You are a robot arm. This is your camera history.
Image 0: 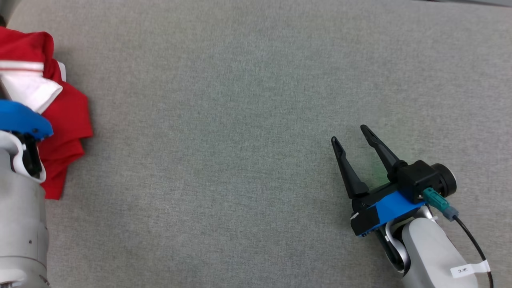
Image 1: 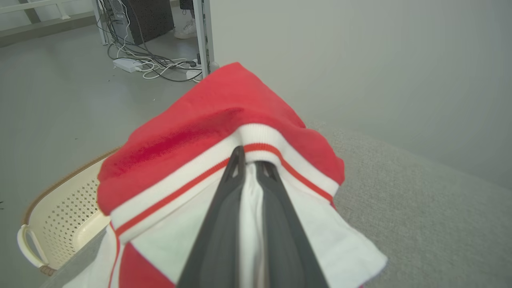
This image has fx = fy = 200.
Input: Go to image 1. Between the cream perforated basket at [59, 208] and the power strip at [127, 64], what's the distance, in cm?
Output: 93.2 cm.
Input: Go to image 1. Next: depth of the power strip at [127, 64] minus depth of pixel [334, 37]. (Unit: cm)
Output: 62.0 cm.
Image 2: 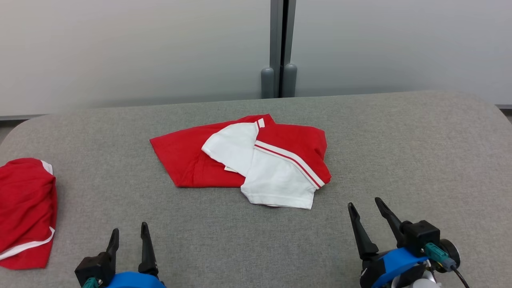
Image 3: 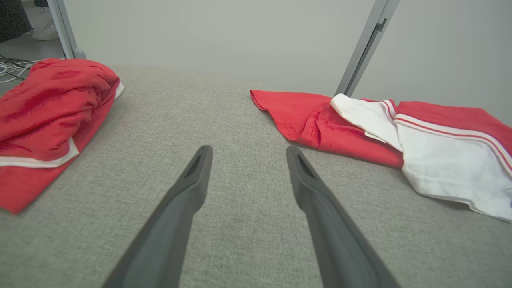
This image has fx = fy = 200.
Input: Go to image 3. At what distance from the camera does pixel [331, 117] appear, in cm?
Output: 26.8 cm.
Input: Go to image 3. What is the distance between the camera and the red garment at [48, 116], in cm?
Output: 16.3 cm.
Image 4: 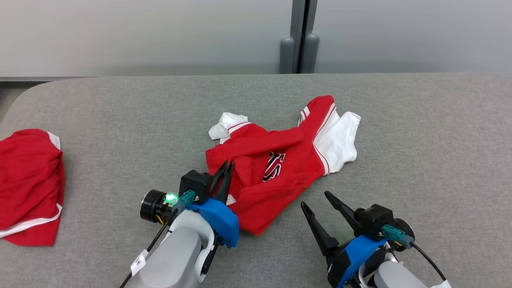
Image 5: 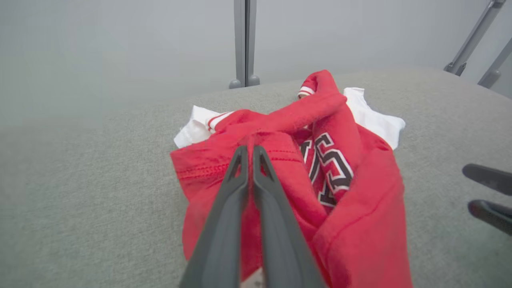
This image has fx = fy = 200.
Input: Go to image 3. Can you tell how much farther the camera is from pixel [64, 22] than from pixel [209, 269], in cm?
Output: 53.7 cm.
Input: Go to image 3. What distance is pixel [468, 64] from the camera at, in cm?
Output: 57.8 cm.
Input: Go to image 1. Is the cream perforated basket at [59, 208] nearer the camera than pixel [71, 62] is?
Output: Yes.
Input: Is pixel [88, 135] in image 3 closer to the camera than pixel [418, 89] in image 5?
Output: Yes.
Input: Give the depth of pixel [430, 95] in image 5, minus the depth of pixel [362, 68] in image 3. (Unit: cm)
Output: -31.2 cm.
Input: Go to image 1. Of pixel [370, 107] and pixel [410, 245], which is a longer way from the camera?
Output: Pixel [370, 107].
